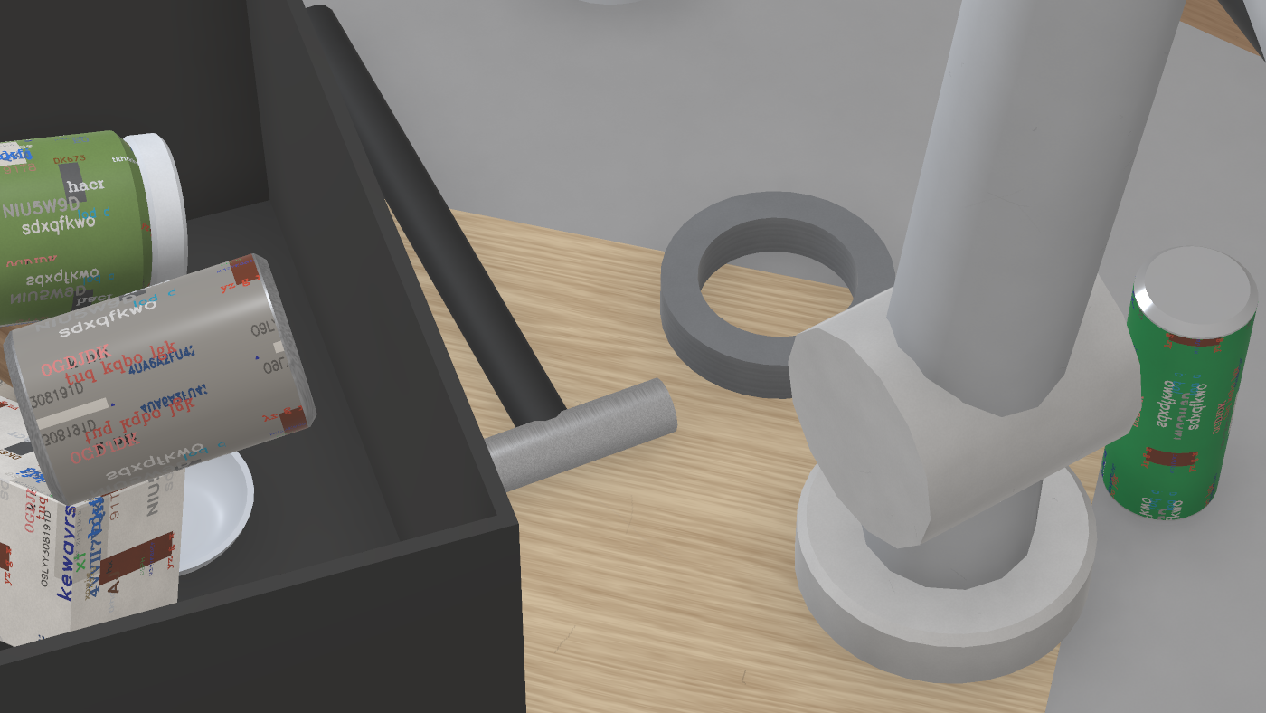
Query: Let me know the depth of the jar at column 86, row 222. [m]
Result: 1.32
Query: I'd like the distance from the camera to the point at column 898, row 470. [m]
Result: 1.33
Query: Guess how far the point at column 958, row 333 is from the lens. [m]
Result: 1.28
Query: Less than 0.8 m between the lens and the can at column 158, row 379? (yes/no)
Result: No
Query: Which one is farther, camera-wise: the point at column 920, row 471 or the point at column 659, row 320?
Result: point at column 659, row 320
Query: How far off is the point at column 590, row 328 from whoever took this picture? [m]
Result: 1.56
Query: Tell me how far it is between the can at column 158, row 379 and the point at column 958, row 333. [m]
Result: 0.31
